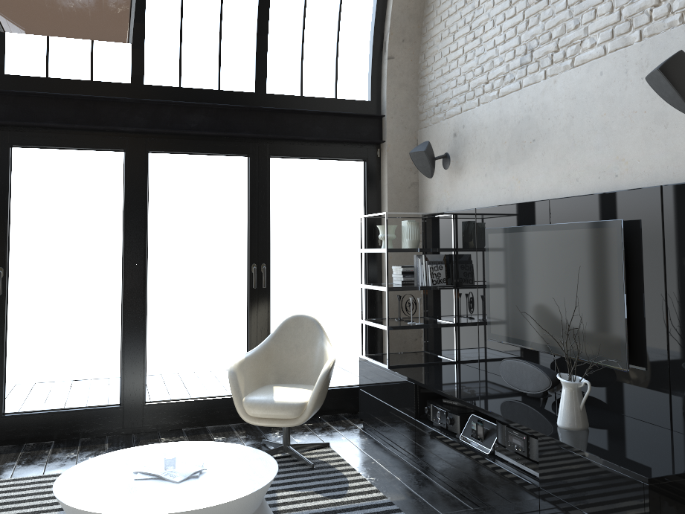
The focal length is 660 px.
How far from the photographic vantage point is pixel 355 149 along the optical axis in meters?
5.88

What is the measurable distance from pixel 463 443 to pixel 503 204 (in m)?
1.69

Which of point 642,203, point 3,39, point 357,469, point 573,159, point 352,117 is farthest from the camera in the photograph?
point 352,117

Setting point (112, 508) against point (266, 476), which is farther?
point (266, 476)

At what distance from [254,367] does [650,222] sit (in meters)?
2.83

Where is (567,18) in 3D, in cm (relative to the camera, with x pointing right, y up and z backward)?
(138, 146, -393)

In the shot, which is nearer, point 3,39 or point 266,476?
point 266,476

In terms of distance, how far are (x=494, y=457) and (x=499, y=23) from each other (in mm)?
2956

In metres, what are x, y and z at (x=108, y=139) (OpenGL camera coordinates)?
(-1.86, 0.94, -5.20)

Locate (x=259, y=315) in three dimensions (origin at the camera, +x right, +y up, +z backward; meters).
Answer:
(-0.70, -0.48, -5.61)

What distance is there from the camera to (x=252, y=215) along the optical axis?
220 inches

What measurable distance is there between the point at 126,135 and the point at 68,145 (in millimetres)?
440

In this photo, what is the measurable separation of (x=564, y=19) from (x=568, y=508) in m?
2.77

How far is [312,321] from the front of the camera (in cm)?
504

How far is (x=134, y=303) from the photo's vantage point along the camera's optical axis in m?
5.28

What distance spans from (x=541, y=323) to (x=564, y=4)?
1967 mm

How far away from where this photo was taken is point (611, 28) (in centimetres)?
359

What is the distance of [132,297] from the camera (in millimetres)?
5274

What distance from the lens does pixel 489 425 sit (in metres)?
3.82

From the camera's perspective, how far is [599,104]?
145 inches

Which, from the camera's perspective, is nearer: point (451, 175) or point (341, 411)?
point (451, 175)

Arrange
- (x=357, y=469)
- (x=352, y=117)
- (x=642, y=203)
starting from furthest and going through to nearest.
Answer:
(x=352, y=117) > (x=357, y=469) > (x=642, y=203)

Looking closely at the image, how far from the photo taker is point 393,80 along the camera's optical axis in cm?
584
